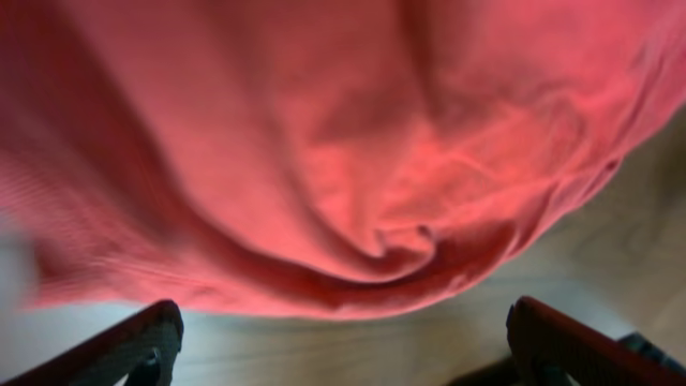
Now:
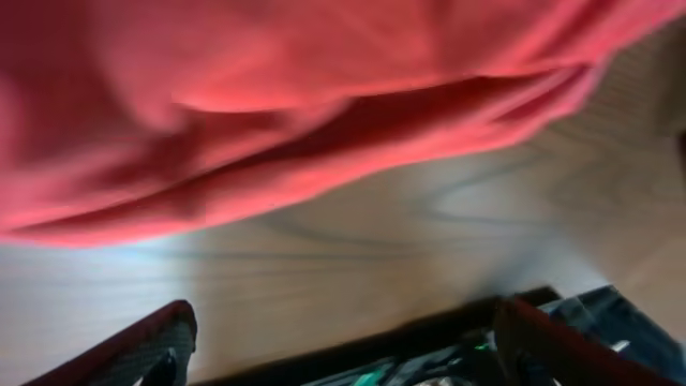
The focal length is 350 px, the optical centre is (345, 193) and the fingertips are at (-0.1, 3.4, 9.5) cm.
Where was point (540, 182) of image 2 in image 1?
[567, 245]
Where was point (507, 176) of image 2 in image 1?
[541, 242]
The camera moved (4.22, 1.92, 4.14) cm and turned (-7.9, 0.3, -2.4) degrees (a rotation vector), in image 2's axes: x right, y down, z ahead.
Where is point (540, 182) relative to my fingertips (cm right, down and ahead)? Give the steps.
Match in image 1: (567, 245)
Lens distortion: small
With the camera's turn undone = (567, 245) rotated by (7.9, -0.3, 2.4) degrees = (560, 205)
Disparity in y = 205 - 182 = 23 px
Pixels from centre = 205 - 193 = 12 px
Depth = (focal length · move down - pixels from centre · move ahead) / disparity = (350 · 1.92 - 12 · 4.14) / 23 = (672 - 49.68) / 23 = 622.32 / 23 = 27.1 cm
Right of the camera ≈ 15.3 cm
Down from the camera ≈ -0.8 cm
Offset = (right, down, depth) - fingertips = (15.3, -0.8, 27.1) - (-0.1, 3.4, 9.5) = (15.4, -4.2, 17.6) cm
Between the fingers? no
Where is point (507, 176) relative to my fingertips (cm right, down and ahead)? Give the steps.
Match in image 1: (541, 242)
Lens distortion: small
With the camera's turn undone = (541, 242) rotated by (7.9, -0.3, 2.4) degrees = (535, 201)
Disparity in x = 535 - 507 = 28 px
Pixels from centre = 535 - 345 = 190 px
Depth = (focal length · move right - pixels from centre · move ahead) / disparity = (350 · 4.22 - 190 · 4.14) / 28 = (1477 - 786.6) / 28 = 690.4 / 28 = 24.7 cm
Right of the camera = (x - centre x) · depth / focal length = (507 - 345) · 24.7 / 350 = 11.4 cm
Down from the camera = (y - centre y) · depth / focal length = (176 - 193) · 24.7 / 350 = -1.2 cm
Offset = (right, down, depth) - fingertips = (11.4, -1.2, 24.7) - (-0.1, 3.4, 9.5) = (11.5, -4.6, 15.2) cm
Between the fingers? no
